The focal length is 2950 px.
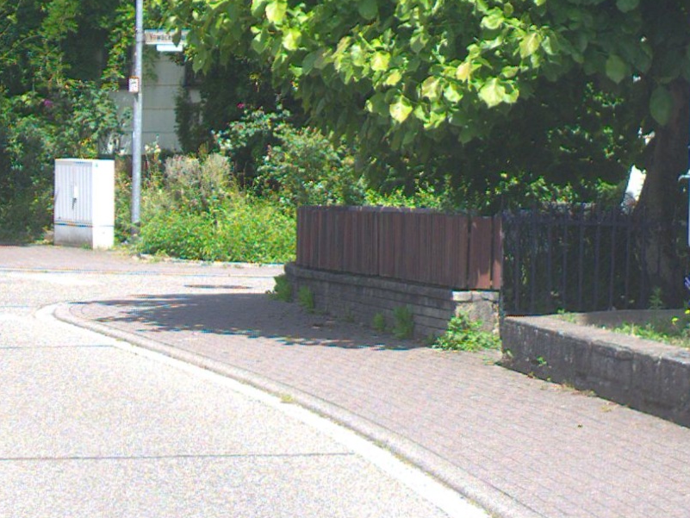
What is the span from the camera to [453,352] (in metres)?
20.7

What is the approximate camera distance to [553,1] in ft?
65.1

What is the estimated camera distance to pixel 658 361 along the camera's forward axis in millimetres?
16023

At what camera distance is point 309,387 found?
18.3m

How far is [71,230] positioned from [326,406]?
24.1 meters

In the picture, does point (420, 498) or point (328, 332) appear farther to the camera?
point (328, 332)

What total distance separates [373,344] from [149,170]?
1738cm

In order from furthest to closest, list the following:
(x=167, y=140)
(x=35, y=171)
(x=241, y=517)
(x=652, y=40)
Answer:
(x=35, y=171)
(x=167, y=140)
(x=652, y=40)
(x=241, y=517)

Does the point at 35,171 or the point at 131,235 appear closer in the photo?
the point at 131,235

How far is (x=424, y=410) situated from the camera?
55.1 feet

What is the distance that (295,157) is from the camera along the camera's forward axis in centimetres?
3892

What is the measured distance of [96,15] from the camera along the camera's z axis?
43.5m

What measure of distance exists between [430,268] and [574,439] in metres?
7.20

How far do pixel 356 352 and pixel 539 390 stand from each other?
11.4 ft

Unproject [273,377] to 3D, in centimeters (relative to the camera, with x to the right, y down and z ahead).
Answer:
(-46, 76, 1916)

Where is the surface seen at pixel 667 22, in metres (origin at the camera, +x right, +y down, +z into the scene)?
(2.23, -1.62, 20.48)

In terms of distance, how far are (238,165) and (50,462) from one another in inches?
913

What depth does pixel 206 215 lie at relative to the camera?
37.2m

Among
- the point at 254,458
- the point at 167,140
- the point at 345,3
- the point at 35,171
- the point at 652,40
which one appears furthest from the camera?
the point at 35,171

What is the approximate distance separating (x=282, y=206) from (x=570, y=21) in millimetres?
17453

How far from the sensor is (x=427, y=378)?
18.8 metres

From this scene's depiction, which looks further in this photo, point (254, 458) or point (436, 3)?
point (436, 3)

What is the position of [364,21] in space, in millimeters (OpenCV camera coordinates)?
(142, -1698, 21298)
